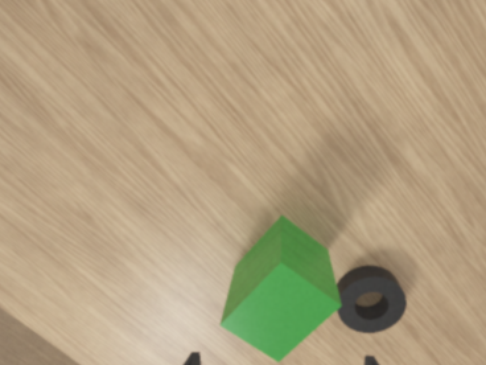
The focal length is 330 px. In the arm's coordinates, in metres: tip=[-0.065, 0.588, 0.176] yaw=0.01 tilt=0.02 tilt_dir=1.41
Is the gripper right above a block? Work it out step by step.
Block: at (280, 291)
Going straight down, the gripper lands at: (284, 208)
Error right in the picture ~ -0.001 m
Error up in the picture ~ -0.030 m
Picture right, in the arm's axes = (cos(yaw), sin(yaw)) = (cos(0.01), sin(0.01)) = (1.000, 0.010)
Picture up, in the arm's axes = (-sin(yaw), cos(yaw)) = (-0.010, 1.000)
Move = error right * picture right + error up * picture up = -0.001 * (1.000, 0.010) + (-0.030) * (-0.010, 1.000) = (-0.001, -0.030) m
Goal = tip + move = (-0.065, 0.588) + (-0.001, -0.030) = (-0.066, 0.558) m
Length of the move = sqrt((-0.001)**2 + (-0.030)**2) = 0.030 m
Lined up (within 0.02 m)? 0.030 >= 0.02, so no
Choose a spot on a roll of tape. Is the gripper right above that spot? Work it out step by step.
Roll of tape: at (377, 311)
Going straight down, the gripper lands at: (284, 208)
Error right in the picture ~ 0.093 m
Error up in the picture ~ -0.104 m
Picture right, in the arm's axes = (cos(yaw), sin(yaw)) = (cos(0.01), sin(0.01)) = (1.000, 0.010)
Picture up, in the arm's axes = (-sin(yaw), cos(yaw)) = (-0.010, 1.000)
Move = error right * picture right + error up * picture up = 0.093 * (1.000, 0.010) + (-0.104) * (-0.010, 1.000) = (0.094, -0.103) m
Goal = tip + move = (-0.065, 0.588) + (0.094, -0.103) = (0.029, 0.485) m
Length of the move = sqrt(0.094**2 + (-0.103)**2) = 0.139 m
Lined up (within 0.02 m)? 0.139 >= 0.02, so no
